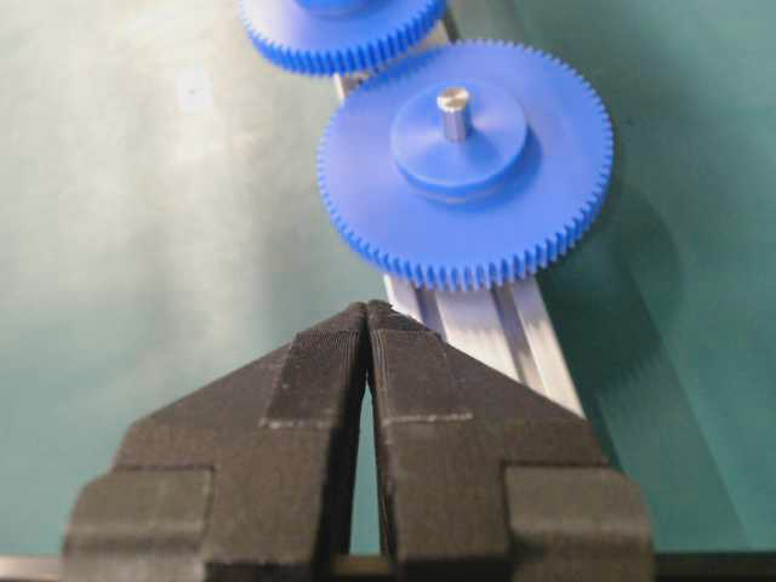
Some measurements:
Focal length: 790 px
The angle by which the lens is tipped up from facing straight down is 31°.
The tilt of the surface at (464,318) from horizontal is 3°.
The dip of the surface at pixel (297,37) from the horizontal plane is 1°.
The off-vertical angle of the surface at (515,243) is 87°.
